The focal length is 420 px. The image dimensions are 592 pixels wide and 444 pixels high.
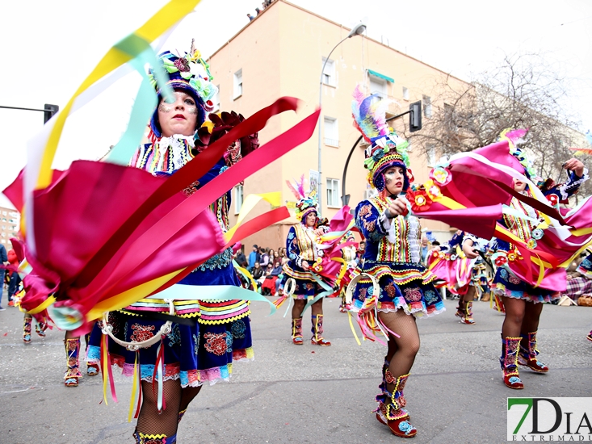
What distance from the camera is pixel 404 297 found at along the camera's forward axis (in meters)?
3.16

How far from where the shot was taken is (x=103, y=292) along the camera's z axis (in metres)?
1.35

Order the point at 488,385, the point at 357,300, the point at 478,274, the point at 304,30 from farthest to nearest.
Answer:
1. the point at 304,30
2. the point at 478,274
3. the point at 488,385
4. the point at 357,300

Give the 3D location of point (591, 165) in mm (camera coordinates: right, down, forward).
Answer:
(11920, -2298, 17431)

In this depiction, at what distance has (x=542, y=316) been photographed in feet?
27.9

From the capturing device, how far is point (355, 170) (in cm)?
2089

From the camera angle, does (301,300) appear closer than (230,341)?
No

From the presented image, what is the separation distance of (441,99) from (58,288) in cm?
1849

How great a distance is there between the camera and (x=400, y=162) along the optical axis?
3.37 metres

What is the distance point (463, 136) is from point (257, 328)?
463 inches

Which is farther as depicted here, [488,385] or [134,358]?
[488,385]

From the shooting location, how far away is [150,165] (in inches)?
82.4

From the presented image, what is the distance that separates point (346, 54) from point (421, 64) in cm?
556

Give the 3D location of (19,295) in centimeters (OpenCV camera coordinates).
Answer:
(-269, 71, 404)

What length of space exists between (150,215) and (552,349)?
5.77m

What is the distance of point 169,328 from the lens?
5.91ft

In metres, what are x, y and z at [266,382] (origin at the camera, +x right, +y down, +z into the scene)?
(-0.30, 1.60, 4.22)

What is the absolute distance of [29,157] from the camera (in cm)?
118

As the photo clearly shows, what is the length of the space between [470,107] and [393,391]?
49.0ft

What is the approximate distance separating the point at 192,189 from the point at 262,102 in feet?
57.5

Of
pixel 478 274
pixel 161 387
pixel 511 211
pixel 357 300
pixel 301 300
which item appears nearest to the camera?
pixel 161 387

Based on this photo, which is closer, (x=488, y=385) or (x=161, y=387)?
(x=161, y=387)

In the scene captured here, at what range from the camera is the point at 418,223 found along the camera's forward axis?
343cm
